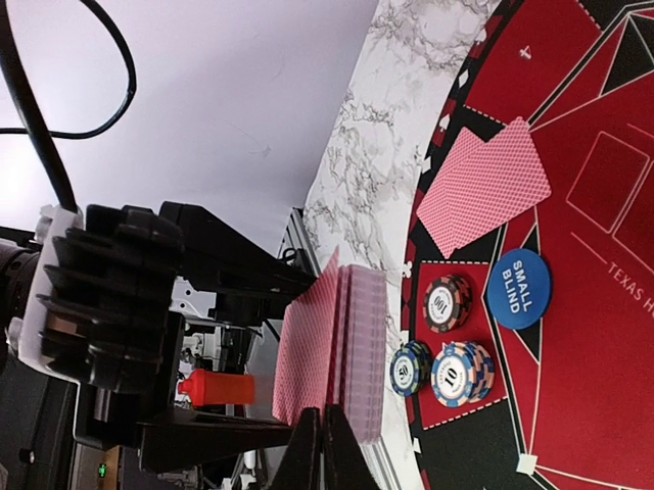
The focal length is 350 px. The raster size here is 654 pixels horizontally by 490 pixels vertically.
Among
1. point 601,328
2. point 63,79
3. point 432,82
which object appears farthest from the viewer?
point 63,79

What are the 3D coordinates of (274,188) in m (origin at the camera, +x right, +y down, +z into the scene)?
(-0.084, -0.103, 0.665)

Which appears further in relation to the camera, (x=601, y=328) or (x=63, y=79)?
(x=63, y=79)

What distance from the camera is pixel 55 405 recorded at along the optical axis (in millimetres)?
3662

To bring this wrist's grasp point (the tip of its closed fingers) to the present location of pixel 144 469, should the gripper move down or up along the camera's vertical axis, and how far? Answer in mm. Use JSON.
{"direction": "down", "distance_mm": 30}

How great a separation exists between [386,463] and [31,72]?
763mm

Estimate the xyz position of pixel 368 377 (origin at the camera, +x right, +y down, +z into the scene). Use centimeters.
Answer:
(1.6, 4.4, 10.9)

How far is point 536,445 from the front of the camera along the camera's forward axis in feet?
0.49

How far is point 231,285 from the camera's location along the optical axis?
175 mm

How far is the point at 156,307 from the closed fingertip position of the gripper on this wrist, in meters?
0.06

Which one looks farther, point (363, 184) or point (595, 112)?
point (363, 184)

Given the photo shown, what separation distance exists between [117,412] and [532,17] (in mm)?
333

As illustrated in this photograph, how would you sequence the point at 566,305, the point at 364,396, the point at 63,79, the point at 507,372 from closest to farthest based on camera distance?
the point at 364,396 → the point at 566,305 → the point at 507,372 → the point at 63,79

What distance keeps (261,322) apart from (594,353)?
41.4cm

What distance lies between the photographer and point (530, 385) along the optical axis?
16.6 centimetres

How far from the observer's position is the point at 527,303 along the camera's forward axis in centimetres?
17.8

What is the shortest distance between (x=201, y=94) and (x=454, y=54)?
1.354ft

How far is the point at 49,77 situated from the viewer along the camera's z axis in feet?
1.43

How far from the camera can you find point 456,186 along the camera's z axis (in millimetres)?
258

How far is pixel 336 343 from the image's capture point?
0.11 metres

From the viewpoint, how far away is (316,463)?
68 mm

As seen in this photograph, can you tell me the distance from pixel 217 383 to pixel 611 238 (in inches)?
31.73

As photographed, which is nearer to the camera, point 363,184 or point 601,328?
point 601,328

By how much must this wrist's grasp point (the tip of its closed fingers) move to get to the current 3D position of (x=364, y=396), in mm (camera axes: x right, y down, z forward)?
(14, -2, 12)

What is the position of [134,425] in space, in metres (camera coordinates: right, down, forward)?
(-0.071, 0.071, 0.111)

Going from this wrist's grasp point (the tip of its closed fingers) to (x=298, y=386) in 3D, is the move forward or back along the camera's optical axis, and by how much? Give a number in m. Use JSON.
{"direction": "forward", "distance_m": 0.047}

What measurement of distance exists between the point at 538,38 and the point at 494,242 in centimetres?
14.9
